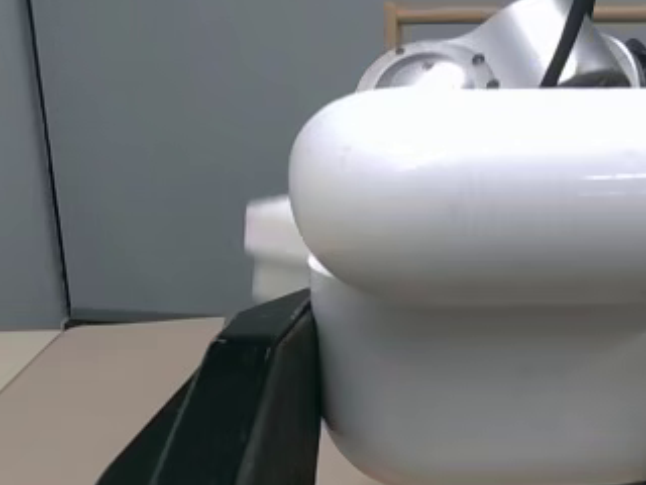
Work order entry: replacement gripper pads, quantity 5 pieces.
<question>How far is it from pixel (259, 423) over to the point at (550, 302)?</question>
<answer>1.2 in</answer>
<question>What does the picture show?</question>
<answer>A close-up of a large, glossy white rounded object beside a black gripper finger, with a silver metal part, a tan surface and a grey wall behind.</answer>
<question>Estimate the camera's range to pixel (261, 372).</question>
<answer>3.1 in</answer>
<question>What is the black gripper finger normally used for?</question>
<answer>Gripping and holding objects.</answer>
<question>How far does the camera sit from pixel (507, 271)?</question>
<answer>3.0 in</answer>
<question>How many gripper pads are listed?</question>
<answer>The work order lists 5 pieces.</answer>
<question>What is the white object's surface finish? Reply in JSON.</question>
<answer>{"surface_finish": "smooth and glossy"}</answer>
